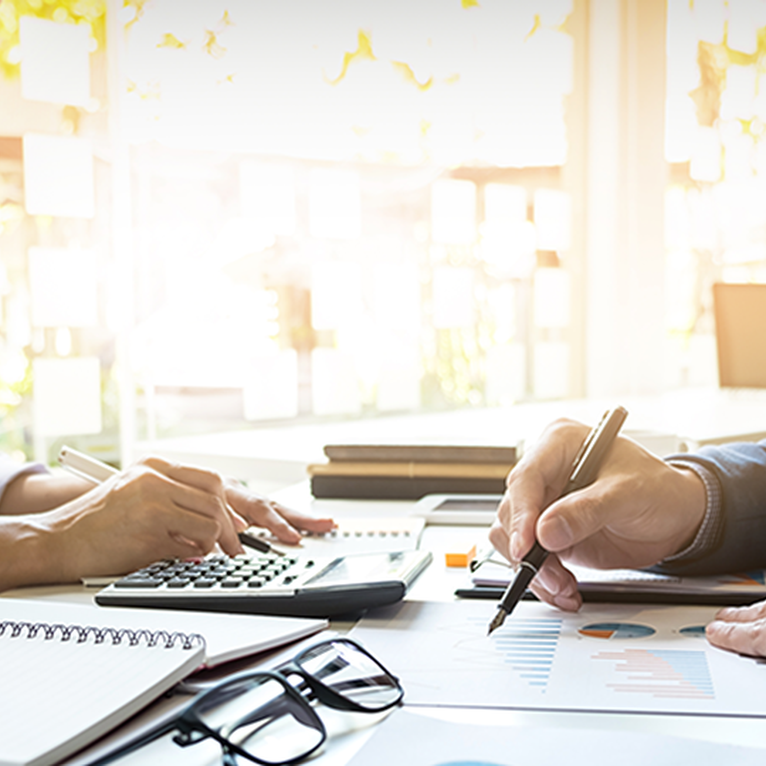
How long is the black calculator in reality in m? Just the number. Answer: 0.178
